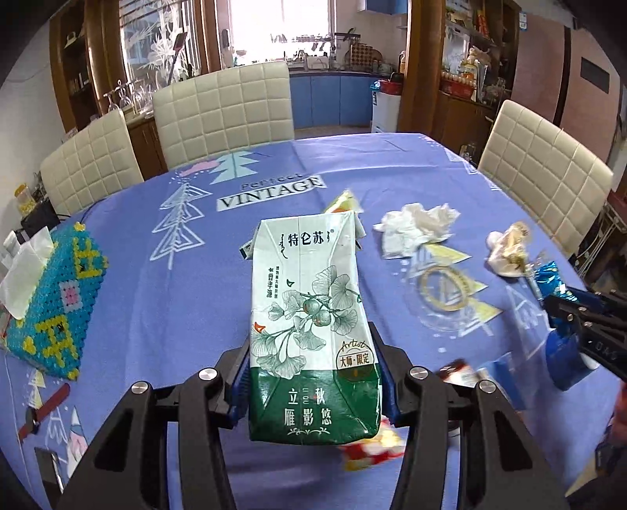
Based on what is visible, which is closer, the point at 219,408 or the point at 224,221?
the point at 219,408

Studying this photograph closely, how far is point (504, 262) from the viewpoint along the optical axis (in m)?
0.224

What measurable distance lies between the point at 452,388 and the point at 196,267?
270mm

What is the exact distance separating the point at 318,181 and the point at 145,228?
11.49 inches

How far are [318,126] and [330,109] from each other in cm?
28.3

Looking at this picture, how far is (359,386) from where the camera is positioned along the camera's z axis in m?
0.076

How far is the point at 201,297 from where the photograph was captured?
232 mm

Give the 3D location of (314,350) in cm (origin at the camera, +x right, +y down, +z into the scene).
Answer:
(0.0, 3.1, 8.5)

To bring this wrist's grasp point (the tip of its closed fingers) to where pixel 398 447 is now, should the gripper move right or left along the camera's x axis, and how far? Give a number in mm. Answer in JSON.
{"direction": "right", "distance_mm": 51}

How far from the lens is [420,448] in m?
0.043

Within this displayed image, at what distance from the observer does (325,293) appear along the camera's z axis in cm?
9.8

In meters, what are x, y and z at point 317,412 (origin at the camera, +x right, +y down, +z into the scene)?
(0.001, 0.050, 0.072)

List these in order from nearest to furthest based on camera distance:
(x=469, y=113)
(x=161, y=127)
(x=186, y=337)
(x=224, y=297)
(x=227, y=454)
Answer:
(x=227, y=454) < (x=186, y=337) < (x=224, y=297) < (x=161, y=127) < (x=469, y=113)

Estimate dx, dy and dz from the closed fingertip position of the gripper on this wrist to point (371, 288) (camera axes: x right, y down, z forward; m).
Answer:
(0.057, -0.013, 0.103)

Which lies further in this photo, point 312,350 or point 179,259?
point 179,259

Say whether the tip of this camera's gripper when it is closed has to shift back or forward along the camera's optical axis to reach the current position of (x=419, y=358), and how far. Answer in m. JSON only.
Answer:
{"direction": "forward", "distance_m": 0.054}

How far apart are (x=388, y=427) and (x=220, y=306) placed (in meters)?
0.184

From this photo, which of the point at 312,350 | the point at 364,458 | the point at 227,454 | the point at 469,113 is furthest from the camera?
the point at 469,113

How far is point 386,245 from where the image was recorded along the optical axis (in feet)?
0.835

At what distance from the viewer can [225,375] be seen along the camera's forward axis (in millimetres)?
77

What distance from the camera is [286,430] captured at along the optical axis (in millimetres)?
69

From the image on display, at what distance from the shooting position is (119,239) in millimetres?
302

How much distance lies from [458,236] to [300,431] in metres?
0.308

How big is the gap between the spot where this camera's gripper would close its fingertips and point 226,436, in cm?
12.0

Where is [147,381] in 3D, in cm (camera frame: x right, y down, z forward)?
(-15.6, 10.8, 16.8)

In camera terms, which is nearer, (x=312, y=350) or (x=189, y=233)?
(x=312, y=350)

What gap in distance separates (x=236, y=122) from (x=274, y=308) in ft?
2.156
